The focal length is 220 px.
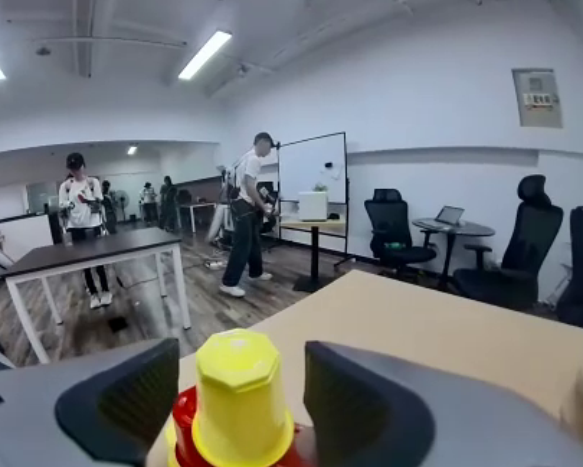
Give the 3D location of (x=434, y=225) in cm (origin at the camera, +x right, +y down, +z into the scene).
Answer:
(133.4, -7.6, 194.9)

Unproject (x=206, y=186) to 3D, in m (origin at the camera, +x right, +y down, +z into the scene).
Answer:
(-2.339, -1.345, 5.696)

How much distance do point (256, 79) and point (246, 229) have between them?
3.27 meters

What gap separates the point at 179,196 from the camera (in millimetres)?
5168

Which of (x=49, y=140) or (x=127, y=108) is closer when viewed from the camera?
(x=49, y=140)

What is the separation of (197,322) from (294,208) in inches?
96.60

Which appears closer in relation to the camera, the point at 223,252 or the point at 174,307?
the point at 174,307

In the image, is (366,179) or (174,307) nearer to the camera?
(174,307)

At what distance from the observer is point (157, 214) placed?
15.462 feet

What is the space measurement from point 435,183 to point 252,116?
3328 millimetres

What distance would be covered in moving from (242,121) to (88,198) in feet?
11.41

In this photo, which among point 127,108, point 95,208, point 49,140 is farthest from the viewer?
point 127,108

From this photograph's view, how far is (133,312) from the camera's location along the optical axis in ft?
5.37

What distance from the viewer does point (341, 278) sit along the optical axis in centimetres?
78.2

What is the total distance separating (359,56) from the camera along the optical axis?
2.42m

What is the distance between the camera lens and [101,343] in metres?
1.14

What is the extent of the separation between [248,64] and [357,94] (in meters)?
1.74

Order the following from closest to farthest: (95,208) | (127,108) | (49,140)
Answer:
(95,208) < (49,140) < (127,108)

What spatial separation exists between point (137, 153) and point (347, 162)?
16.286 feet

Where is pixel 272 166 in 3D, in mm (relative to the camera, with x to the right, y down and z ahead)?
(-311, -1215, 3862)

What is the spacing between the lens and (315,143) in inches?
117.17

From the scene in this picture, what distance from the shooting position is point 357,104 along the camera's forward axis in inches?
103.68

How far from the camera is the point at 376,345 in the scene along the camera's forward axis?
43.8 cm
